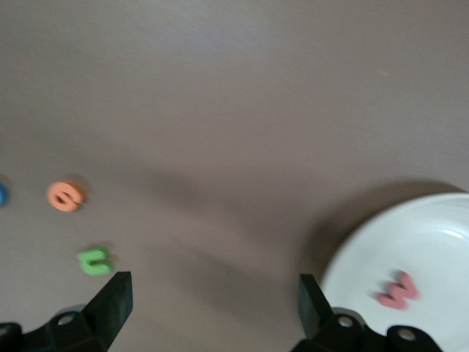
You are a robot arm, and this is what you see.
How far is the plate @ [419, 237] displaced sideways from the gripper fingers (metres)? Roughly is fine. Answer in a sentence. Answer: Seen from the wrist camera, the plate @ [419, 237] is offset from the fingertips by 0.17 metres to the right.
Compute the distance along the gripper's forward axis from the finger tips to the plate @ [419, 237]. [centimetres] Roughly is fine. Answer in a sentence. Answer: In the pointing direction, the distance still to close between the jaws and the plate @ [419, 237] is 8 centimetres.
